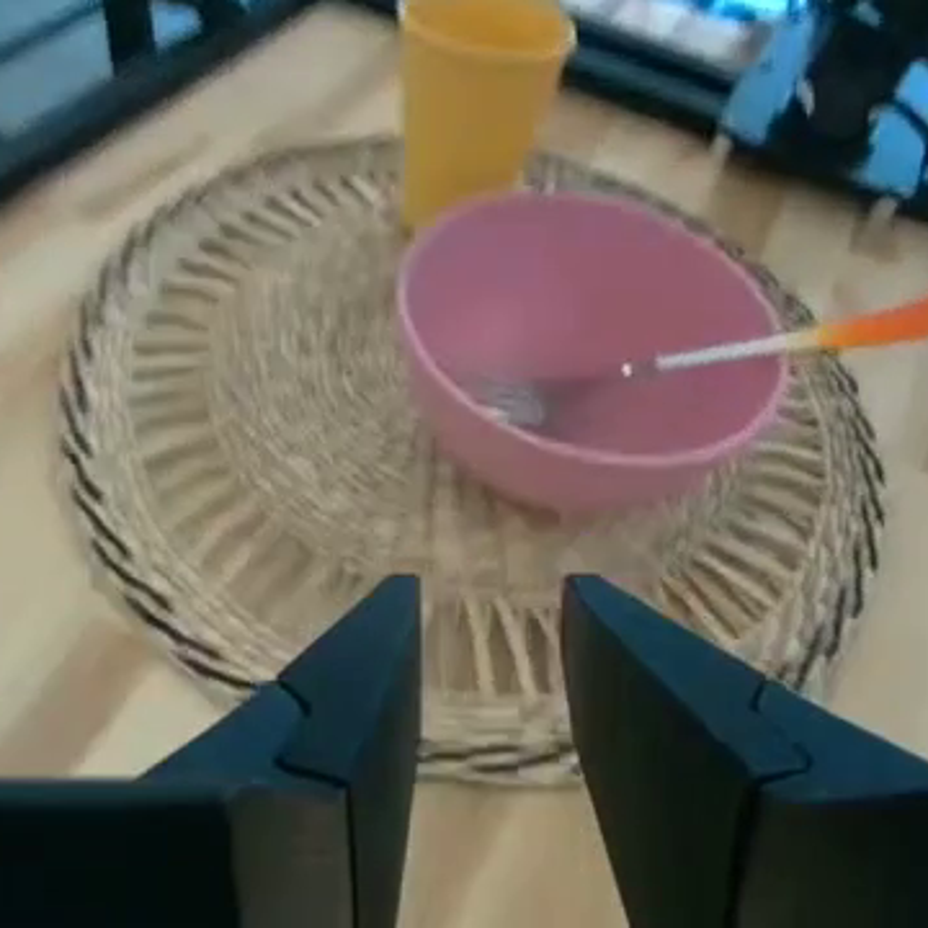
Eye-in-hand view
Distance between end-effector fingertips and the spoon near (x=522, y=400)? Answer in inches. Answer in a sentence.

The separation between the fingertips and the spoon near (x=522, y=400) measures 11.2 inches.

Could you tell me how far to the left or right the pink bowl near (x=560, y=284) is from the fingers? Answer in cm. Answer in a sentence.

With respect to the gripper tips, the lateral displacement of the pink bowl near (x=560, y=284) is 5.3 centimeters to the right.

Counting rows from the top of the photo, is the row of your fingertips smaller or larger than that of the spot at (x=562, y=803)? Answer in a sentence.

The row number is smaller for the fingertips.

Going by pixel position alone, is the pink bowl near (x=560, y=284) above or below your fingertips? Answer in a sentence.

In the frame, the pink bowl near (x=560, y=284) is above the fingertips.

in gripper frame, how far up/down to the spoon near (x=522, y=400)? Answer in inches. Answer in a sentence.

The up/down move of the end effector in its own frame that lines it up with the spoon near (x=522, y=400) is 1.8 inches down.

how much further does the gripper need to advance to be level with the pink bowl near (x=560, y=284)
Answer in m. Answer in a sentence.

Only counting the approach direction, the pink bowl near (x=560, y=284) is forward of the fingertip plane by 0.292 meters.

